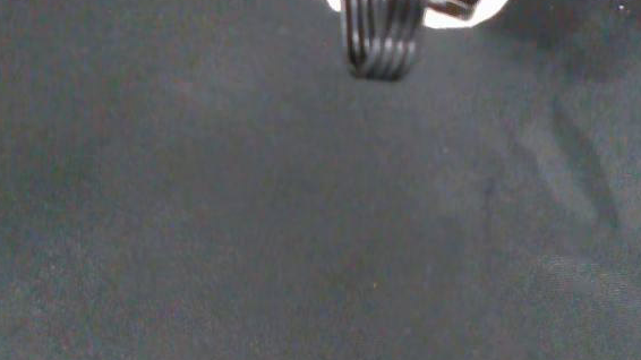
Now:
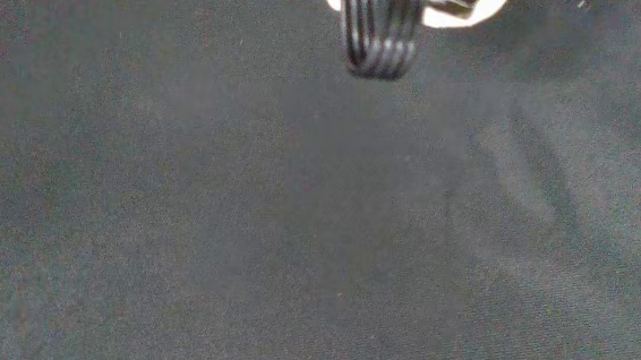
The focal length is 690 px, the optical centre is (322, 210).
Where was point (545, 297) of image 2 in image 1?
[586, 296]
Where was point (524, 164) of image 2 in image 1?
[565, 162]
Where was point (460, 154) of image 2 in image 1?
[500, 149]
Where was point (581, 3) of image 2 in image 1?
[623, 5]
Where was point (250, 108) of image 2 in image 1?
[290, 95]
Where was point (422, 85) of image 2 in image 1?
[463, 80]
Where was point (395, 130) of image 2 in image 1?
[435, 123]
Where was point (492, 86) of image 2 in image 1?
[532, 83]
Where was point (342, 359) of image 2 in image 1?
[376, 351]
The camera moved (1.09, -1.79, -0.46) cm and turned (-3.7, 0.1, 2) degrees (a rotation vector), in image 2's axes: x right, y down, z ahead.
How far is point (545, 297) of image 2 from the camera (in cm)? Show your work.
Match in image 1: (586, 296)
Lens distortion: small
Corrected for the turn = (586, 296) rotated by (3.7, -0.1, -2) degrees = (585, 242)
Disparity in y = 242 - 297 = -55 px
Pixels from centre = 242 - 210 = 32 px
Depth = (focal length × move down - pixels from centre × move ahead) / disparity = (690 × (-1.79) - 32 × (-0.46)) / (-55) = (-1235.1 - (-14.72)) / (-55) = -1220.38 / (-55) = 22.2 cm
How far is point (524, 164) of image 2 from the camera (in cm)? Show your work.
Match in image 1: (565, 162)
Lens distortion: small
Corrected for the turn = (565, 162) rotated by (3.7, -0.1, -2) degrees = (563, 108)
Disparity in y = 108 - 164 = -56 px
Pixels from centre = 108 - 210 = -102 px
Depth = (focal length × move down - pixels from centre × move ahead) / disparity = (690 × (-1.79) - (-102) × (-0.46)) / (-56) = (-1235.1 - 46.92) / (-56) = -1282.02 / (-56) = 22.9 cm
